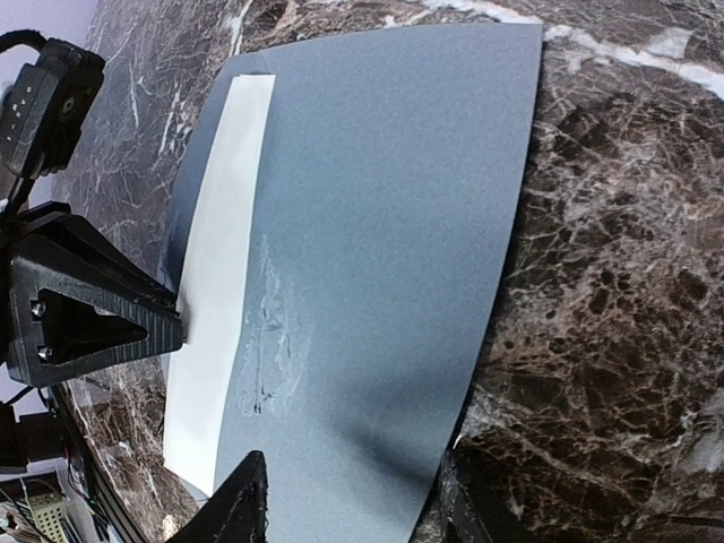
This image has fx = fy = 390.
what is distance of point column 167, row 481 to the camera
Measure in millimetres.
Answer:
198 mm
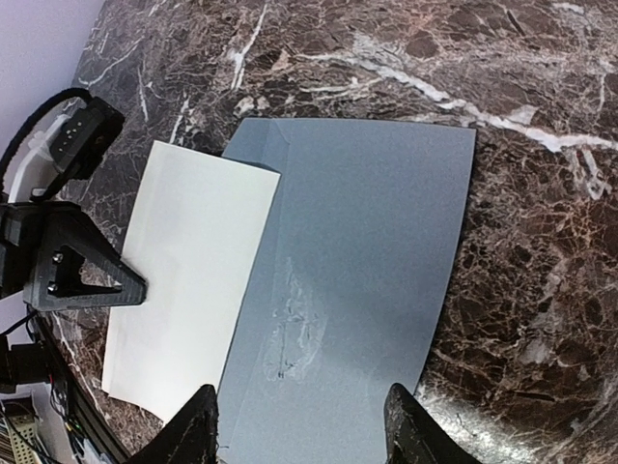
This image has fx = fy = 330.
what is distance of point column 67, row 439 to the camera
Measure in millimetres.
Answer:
369 mm
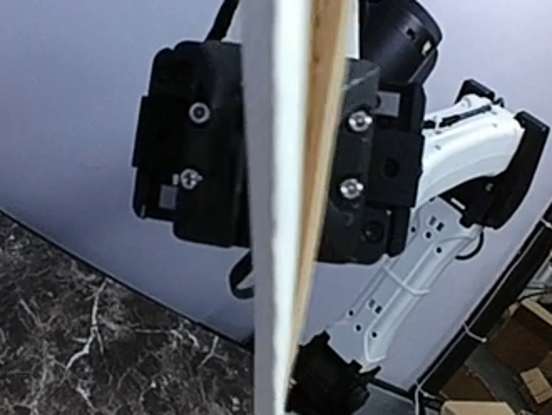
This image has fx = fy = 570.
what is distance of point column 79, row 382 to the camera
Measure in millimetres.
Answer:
556 mm
